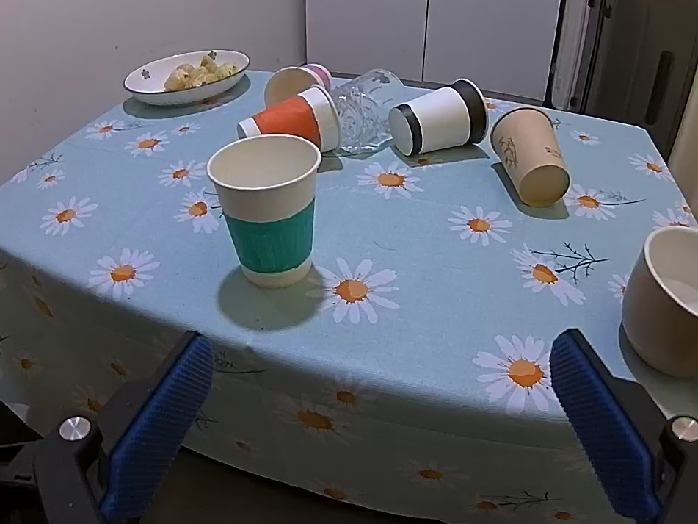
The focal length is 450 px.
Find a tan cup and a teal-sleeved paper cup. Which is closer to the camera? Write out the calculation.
Tan cup: pixel (524, 140), depth ≈ 40.8 cm
Teal-sleeved paper cup: pixel (259, 203), depth ≈ 26.6 cm
Comparison: 26.6 < 40.8
Answer: teal-sleeved paper cup
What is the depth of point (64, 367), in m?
0.388
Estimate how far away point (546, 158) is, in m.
0.387
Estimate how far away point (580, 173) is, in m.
0.472
